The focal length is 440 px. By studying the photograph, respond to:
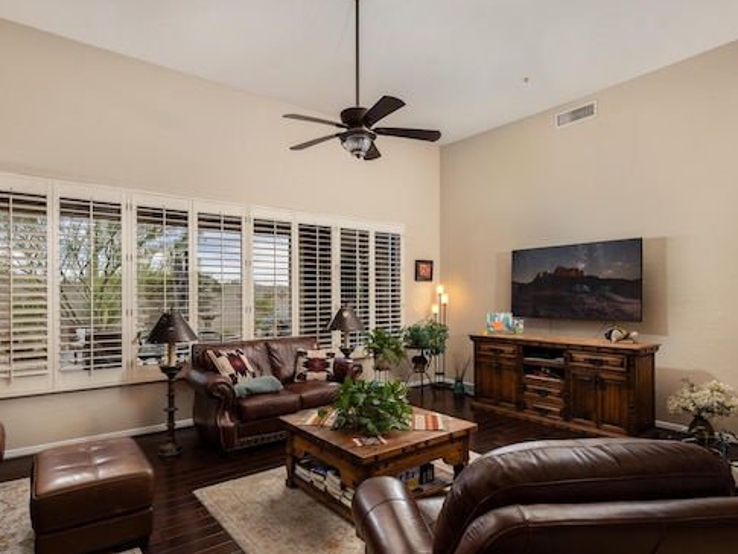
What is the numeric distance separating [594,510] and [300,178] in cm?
523

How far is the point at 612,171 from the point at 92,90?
18.4ft

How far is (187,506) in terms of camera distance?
9.62 feet

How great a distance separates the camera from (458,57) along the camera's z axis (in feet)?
15.0

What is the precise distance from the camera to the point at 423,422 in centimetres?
317

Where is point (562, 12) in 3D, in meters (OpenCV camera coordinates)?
(1.62, -2.22, 3.88)

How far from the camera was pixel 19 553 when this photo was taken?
2.33 meters

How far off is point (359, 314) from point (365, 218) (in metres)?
1.38

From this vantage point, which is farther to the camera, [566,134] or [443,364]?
[443,364]

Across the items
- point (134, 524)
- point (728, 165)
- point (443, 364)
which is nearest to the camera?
point (134, 524)

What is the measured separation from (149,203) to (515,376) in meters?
4.54

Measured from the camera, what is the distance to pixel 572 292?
17.5 ft

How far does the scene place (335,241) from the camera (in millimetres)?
5954

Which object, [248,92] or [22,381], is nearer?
[22,381]

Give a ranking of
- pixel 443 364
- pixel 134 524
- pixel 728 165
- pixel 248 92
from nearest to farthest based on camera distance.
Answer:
pixel 134 524, pixel 728 165, pixel 248 92, pixel 443 364

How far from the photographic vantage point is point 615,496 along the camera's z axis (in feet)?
3.75

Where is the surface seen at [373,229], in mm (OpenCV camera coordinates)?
(55, -680, 6404)

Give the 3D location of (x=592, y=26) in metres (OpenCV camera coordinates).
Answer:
(1.98, -2.21, 4.08)

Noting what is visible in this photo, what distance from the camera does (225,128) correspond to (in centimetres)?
511

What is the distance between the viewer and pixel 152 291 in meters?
4.46

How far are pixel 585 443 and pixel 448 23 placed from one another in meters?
3.80

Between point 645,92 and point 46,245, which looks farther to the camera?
point 645,92

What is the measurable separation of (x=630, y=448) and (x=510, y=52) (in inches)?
168
